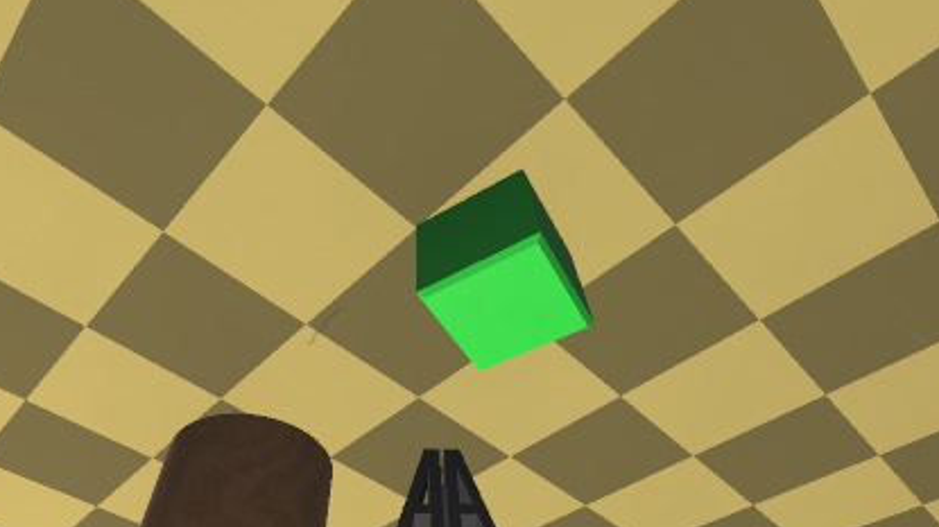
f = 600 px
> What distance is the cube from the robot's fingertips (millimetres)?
Distance is 54 mm.
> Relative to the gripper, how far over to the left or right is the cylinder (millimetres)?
It's 45 mm left.
